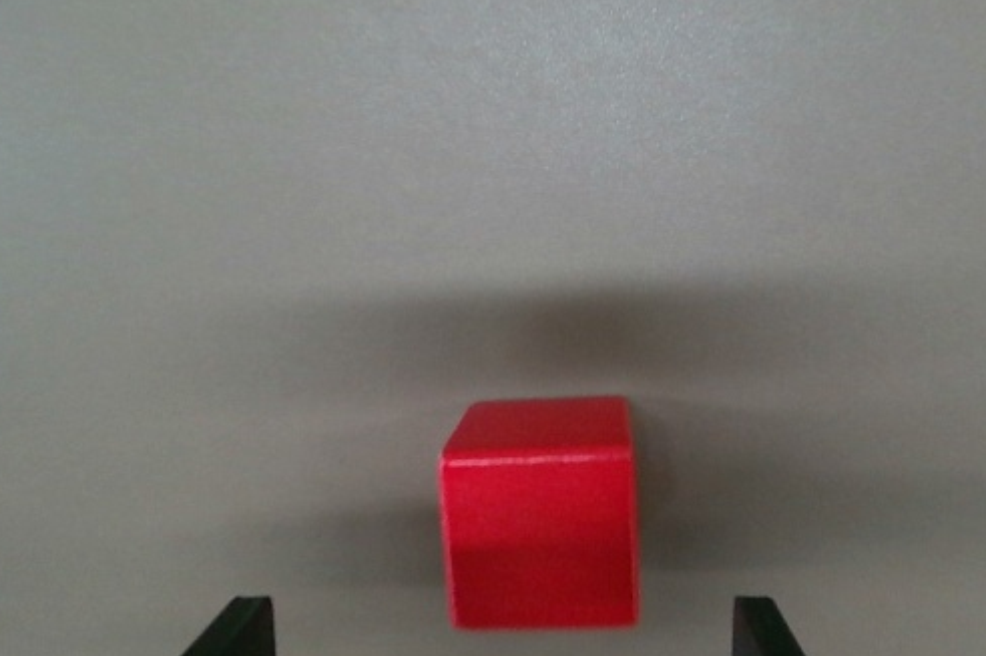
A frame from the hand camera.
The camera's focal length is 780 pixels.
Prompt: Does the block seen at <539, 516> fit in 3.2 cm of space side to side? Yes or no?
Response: No

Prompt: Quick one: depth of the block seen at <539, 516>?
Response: 19.6 cm

